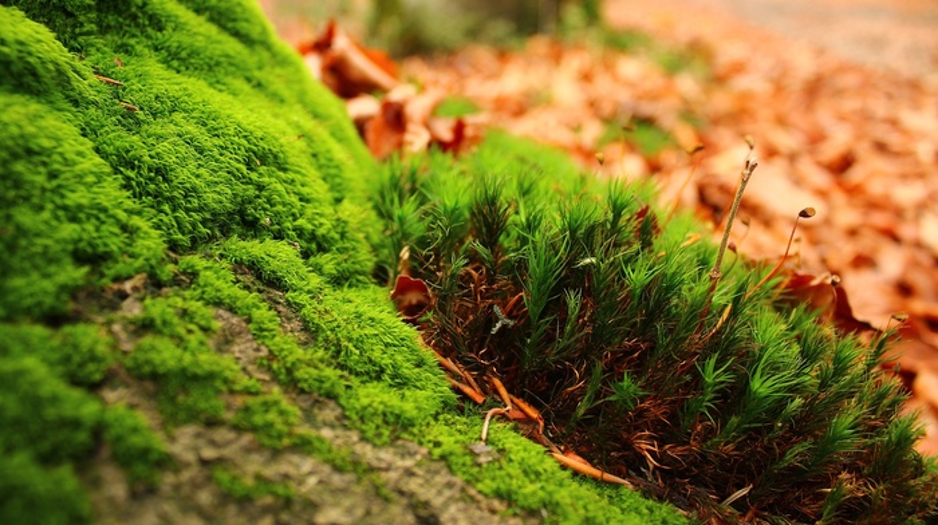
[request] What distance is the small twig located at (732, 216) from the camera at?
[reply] I'd estimate 28.5 cm.
